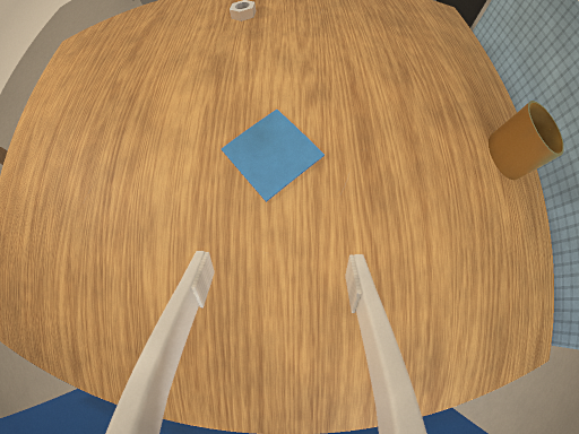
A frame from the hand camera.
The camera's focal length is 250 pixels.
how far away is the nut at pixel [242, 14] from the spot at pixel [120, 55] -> 23.1 centimetres.
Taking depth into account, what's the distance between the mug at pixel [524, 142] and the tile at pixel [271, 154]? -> 30.3 centimetres.
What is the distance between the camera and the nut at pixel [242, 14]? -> 30.7 centimetres.
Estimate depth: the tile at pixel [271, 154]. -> 25.7 centimetres.
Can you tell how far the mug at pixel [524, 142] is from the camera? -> 19.8 centimetres.
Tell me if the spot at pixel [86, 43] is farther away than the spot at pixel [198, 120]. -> Yes.
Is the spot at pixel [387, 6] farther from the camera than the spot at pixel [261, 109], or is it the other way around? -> The spot at pixel [387, 6].
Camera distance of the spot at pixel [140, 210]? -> 24.9 centimetres.
